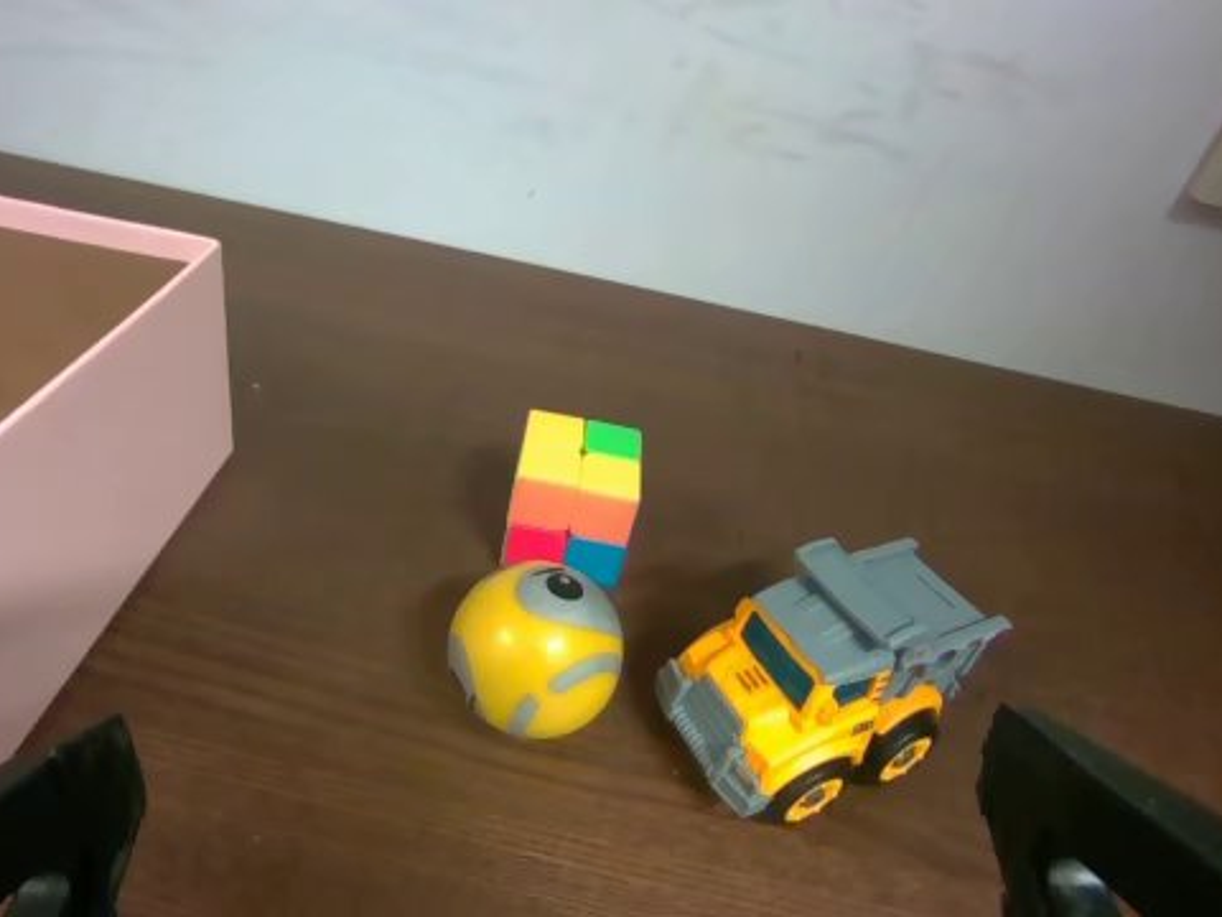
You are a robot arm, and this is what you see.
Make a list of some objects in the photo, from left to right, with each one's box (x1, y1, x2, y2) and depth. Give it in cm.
yellow ball: [448, 563, 624, 739]; 25.1 cm
colorful puzzle cube: [502, 410, 642, 588]; 32.0 cm
yellow toy dump truck: [657, 540, 1011, 823]; 24.6 cm

